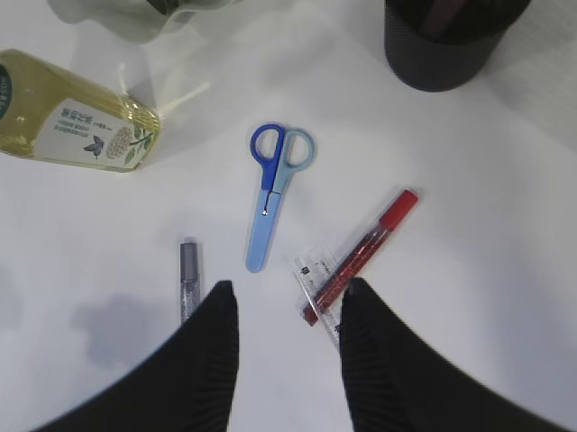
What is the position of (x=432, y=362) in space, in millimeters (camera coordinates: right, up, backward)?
(25, -29, -79)

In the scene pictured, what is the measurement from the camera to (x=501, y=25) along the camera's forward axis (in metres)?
0.24

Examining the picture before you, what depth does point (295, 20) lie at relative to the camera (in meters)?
0.37

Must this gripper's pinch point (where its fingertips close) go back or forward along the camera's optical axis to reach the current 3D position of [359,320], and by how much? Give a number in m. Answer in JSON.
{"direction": "back", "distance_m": 0.026}

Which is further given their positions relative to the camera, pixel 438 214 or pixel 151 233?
pixel 151 233

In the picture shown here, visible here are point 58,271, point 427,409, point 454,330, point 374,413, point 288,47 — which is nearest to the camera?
point 427,409

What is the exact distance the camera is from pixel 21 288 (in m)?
0.42

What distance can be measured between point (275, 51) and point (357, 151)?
0.362 ft

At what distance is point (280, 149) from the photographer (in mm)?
366

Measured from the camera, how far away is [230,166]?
38.0 cm

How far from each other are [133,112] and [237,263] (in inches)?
5.89

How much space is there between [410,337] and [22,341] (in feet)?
1.46

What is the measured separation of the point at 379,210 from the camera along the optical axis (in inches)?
13.86

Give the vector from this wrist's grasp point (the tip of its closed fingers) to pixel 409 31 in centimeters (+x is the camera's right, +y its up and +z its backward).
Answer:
(6.9, 12.1, -13.2)

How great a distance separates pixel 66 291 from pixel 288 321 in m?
0.21

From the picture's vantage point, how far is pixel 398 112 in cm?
35.2

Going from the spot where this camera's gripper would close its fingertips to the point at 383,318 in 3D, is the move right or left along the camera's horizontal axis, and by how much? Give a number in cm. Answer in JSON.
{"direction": "right", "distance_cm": 2.1}

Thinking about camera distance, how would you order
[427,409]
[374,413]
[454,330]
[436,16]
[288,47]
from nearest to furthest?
[427,409] < [374,413] < [436,16] < [454,330] < [288,47]

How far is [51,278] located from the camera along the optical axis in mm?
415

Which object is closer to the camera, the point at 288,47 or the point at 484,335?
the point at 484,335

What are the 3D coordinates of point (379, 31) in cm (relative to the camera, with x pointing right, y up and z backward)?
(7.1, 13.5, -35.7)

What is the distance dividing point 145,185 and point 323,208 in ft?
0.53

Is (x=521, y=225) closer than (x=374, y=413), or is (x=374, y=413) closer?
(x=374, y=413)

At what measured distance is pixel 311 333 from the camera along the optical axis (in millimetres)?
361

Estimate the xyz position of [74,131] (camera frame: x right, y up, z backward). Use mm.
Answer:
(-144, 45, -296)

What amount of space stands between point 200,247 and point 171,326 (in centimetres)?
7.4

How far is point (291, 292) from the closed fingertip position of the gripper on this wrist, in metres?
0.25
